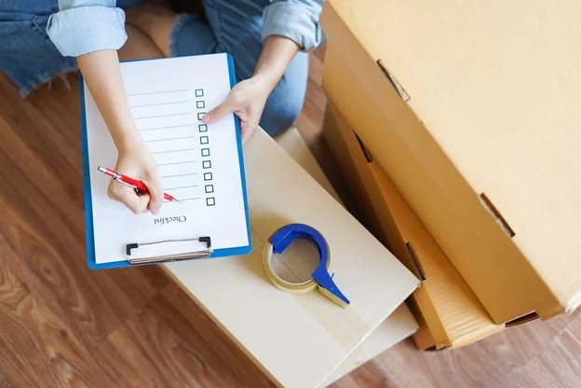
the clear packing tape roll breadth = 9.8 centimeters.
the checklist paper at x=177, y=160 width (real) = 22.7 centimeters.
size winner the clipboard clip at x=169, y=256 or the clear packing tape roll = The clear packing tape roll.
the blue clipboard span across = 23.0 centimeters.
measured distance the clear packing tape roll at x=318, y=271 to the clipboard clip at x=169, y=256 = 21.5 centimeters.
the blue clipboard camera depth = 117.9 centimeters.
